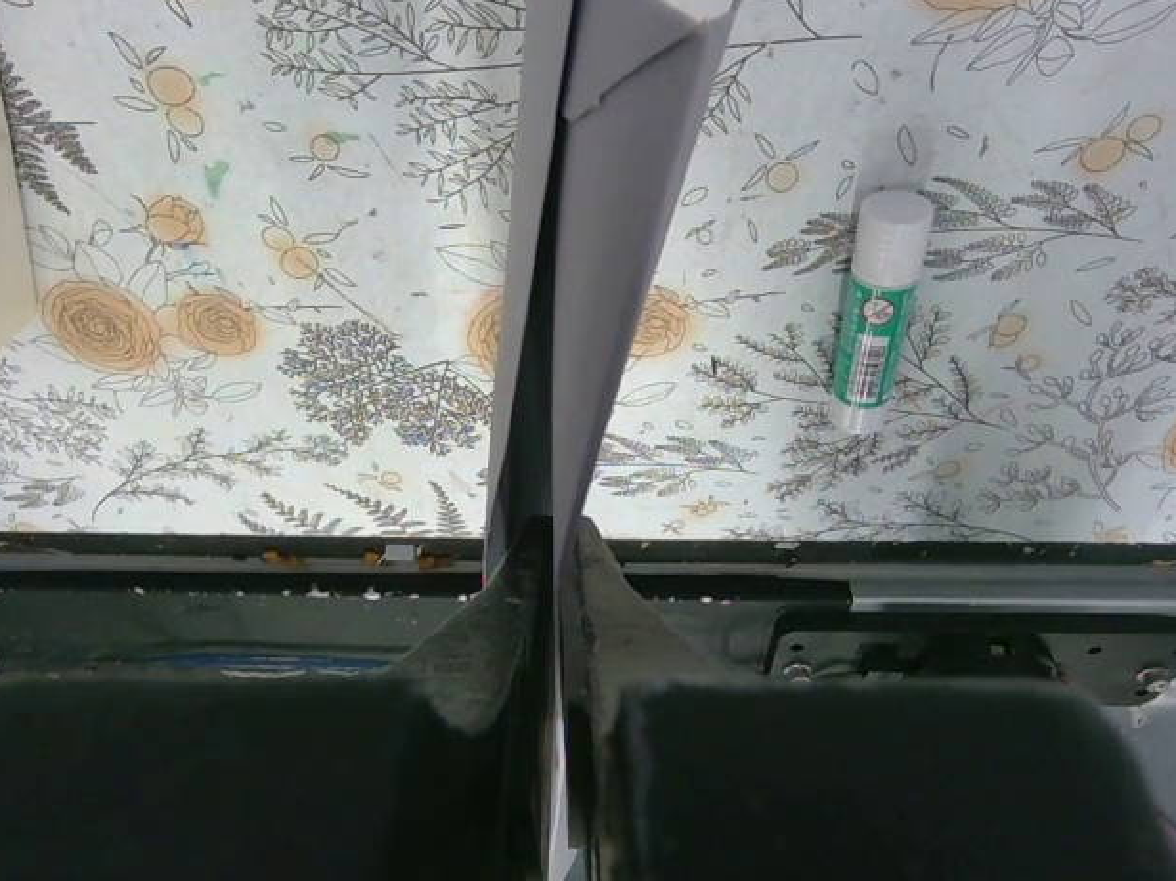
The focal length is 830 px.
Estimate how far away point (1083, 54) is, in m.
0.213
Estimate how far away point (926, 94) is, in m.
0.221
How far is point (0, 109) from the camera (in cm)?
22.8
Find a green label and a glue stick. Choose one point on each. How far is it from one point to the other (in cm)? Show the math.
Green label: pixel (874, 306), depth ≈ 24.8 cm
Glue stick: pixel (897, 213), depth ≈ 23.2 cm
Gap across the image ≈ 2.4 cm
Depth gap = 24.8 − 23.2 = 1.6 cm
Distance = √(gap across the image² + depth gap²) = √(2.4² + 1.6²) = 2.9 cm
